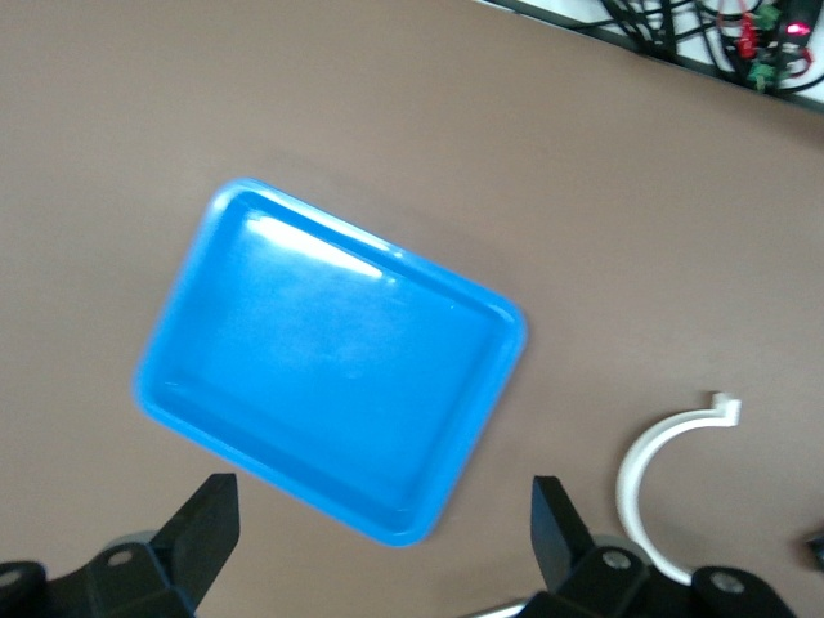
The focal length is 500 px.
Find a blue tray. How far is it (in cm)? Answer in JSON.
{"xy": [336, 363], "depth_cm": 51.2}
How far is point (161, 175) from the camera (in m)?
0.527
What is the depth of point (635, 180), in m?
0.479
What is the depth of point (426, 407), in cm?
50.3
